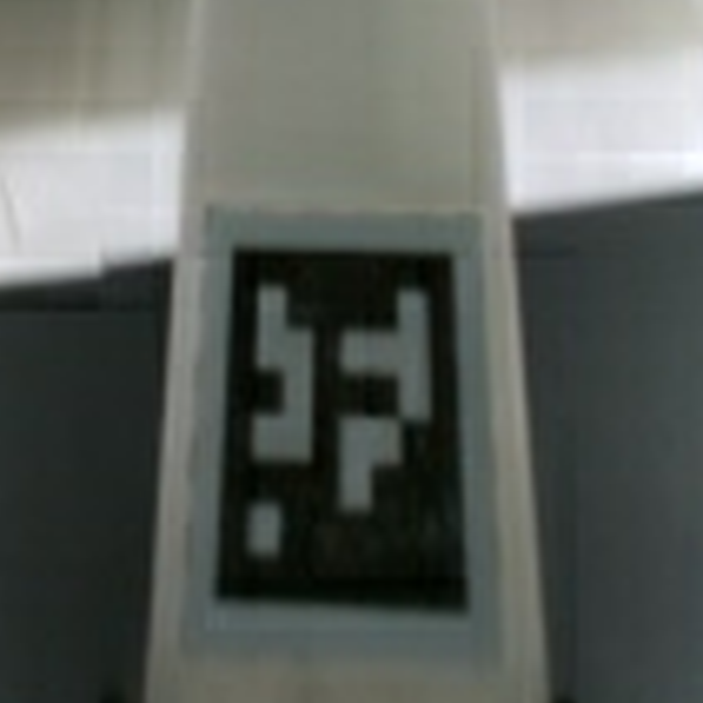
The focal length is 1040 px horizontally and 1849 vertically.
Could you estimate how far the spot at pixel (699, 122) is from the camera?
I'd estimate 18.9 centimetres.

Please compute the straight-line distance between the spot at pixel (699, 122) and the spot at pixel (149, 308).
Around 12.2 centimetres.

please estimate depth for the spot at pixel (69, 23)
19.2 centimetres, roughly.

